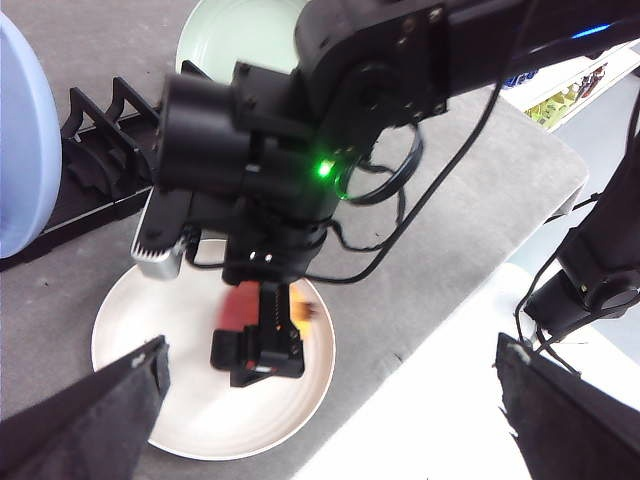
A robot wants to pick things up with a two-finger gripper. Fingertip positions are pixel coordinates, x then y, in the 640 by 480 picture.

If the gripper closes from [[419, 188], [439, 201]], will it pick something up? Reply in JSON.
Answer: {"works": true}

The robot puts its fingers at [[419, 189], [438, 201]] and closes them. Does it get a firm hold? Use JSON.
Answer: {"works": true}

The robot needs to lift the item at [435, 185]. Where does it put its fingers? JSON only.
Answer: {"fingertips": [[408, 197], [430, 215]]}

